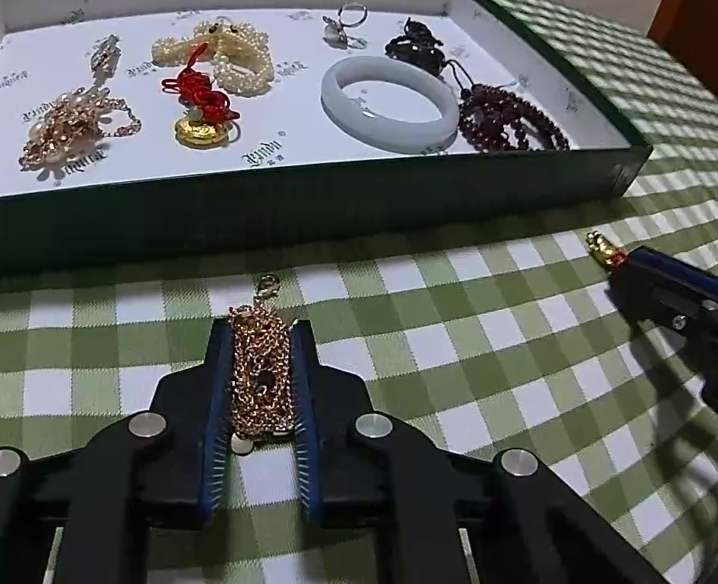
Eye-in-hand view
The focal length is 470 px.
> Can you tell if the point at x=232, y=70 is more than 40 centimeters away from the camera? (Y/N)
N
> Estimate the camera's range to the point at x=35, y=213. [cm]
around 10.2 centimeters
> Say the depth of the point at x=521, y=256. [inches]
around 7.1 inches
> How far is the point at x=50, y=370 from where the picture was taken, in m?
around 0.110 meters
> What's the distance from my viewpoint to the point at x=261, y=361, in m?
around 0.124 meters
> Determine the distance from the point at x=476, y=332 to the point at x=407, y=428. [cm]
around 7.5 centimeters
